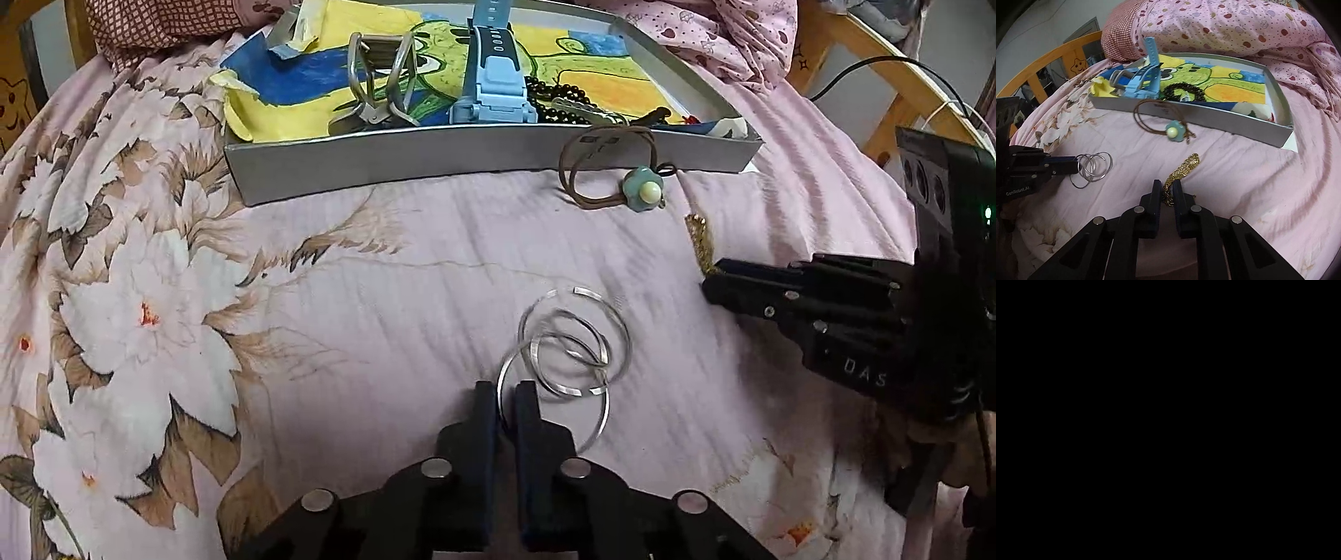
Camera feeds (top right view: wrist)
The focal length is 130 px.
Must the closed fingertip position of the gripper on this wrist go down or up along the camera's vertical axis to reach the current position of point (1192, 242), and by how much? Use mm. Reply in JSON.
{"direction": "down", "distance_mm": 36}

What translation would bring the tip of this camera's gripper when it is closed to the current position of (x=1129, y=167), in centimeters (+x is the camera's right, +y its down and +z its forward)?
(-4.1, -1.7, 1.0)

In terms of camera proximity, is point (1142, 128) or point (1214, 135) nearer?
point (1214, 135)

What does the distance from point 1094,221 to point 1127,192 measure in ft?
0.20

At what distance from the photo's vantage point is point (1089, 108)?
9.85 inches

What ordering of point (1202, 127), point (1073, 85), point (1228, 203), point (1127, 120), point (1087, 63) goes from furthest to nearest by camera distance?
1. point (1087, 63)
2. point (1073, 85)
3. point (1127, 120)
4. point (1202, 127)
5. point (1228, 203)

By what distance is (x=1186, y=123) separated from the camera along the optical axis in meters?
0.17

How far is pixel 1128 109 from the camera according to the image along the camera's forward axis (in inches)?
7.66

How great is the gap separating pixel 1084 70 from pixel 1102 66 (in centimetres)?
11.1

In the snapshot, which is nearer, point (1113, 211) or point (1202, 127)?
point (1113, 211)

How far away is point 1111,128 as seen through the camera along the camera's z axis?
18.5 cm

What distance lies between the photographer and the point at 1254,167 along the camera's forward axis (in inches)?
4.45

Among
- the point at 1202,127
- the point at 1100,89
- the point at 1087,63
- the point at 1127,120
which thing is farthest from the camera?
the point at 1087,63

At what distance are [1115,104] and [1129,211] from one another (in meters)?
0.18

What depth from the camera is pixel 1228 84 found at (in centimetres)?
21.8

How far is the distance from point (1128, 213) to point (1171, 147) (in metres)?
0.09

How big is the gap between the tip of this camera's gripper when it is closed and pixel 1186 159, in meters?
0.03

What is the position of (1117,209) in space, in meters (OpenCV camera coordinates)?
(-0.047, 0.057, 0.111)

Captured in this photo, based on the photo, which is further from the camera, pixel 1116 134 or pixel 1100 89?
pixel 1100 89

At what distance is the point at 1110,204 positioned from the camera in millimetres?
116

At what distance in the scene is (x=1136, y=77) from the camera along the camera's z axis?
17.2 cm

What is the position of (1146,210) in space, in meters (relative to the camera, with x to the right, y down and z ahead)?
(-0.013, 0.039, 0.078)

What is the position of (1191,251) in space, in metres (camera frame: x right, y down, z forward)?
(0.019, 0.078, 0.079)

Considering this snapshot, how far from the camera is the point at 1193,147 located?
143 mm

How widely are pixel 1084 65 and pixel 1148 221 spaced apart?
2.337 ft

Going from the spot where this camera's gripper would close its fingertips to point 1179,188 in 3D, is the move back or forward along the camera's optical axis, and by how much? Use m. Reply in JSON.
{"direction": "back", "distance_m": 0.027}

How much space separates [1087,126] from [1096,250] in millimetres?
208
